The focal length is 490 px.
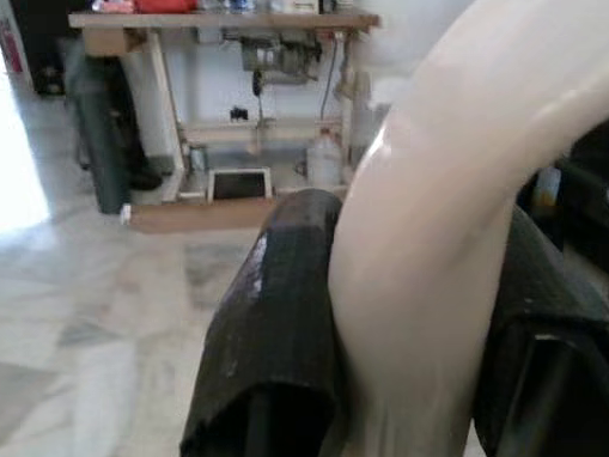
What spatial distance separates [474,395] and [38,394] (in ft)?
3.985

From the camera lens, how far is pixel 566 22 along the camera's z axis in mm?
58

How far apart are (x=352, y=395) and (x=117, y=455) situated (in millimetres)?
1027

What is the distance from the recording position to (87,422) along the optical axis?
39.57 inches

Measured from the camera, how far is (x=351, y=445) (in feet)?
0.222

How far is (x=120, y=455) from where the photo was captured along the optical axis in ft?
3.080

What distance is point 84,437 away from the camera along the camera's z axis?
3.199 ft

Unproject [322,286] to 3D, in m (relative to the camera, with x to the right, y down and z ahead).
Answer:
(0.003, 0.008, 0.066)

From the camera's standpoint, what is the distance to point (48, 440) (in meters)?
0.974

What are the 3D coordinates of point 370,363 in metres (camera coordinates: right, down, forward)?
(0.009, 0.017, 0.062)

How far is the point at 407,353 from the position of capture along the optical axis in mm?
60

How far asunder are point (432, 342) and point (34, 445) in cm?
112.4

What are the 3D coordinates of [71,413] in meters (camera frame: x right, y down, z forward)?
(-0.477, 0.379, 1.027)

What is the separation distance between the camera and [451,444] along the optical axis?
0.225 ft

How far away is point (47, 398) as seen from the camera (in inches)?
41.90

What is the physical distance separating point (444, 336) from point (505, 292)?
1.1 cm
